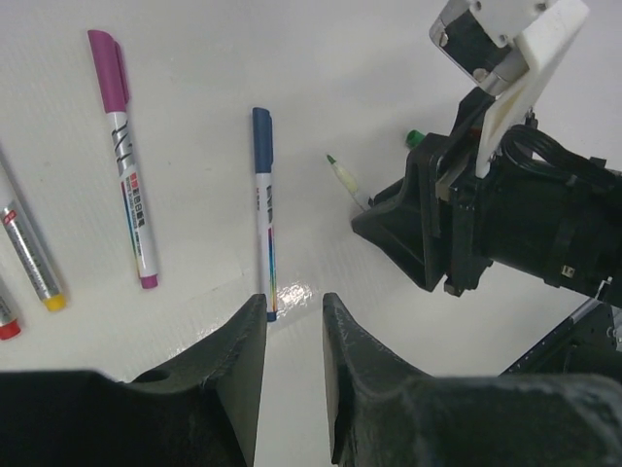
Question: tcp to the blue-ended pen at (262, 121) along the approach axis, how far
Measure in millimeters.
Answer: About 136 mm along the axis.

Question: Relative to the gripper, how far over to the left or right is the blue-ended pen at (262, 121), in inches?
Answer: For the blue-ended pen at (262, 121): 1 in left.

